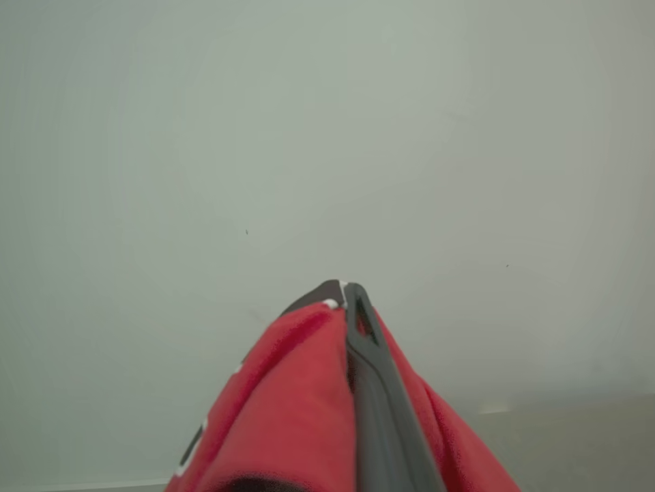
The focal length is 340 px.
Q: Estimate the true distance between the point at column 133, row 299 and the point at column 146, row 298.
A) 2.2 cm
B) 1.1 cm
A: A
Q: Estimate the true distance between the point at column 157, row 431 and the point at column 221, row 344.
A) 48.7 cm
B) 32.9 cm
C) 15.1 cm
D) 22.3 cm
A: D
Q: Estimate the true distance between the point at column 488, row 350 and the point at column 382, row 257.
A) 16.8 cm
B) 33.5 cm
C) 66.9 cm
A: B
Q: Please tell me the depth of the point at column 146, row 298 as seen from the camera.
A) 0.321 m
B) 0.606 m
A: B
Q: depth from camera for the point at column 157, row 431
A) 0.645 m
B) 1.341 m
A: A
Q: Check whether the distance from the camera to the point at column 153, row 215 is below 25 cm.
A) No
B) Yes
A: A
